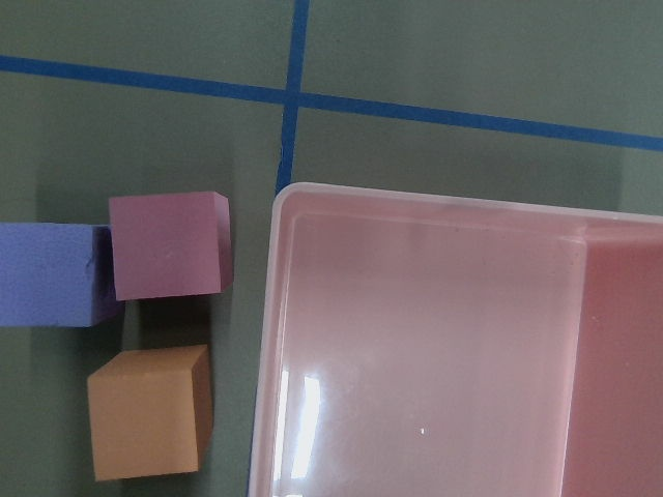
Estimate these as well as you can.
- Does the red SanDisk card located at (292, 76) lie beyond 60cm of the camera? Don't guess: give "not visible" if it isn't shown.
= not visible
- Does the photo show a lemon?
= No.
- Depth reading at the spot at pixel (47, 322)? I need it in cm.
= 27.1
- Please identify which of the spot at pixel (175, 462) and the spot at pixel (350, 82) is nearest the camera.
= spot at pixel (175, 462)
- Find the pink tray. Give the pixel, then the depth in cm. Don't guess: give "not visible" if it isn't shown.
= (445, 353), 35.2cm
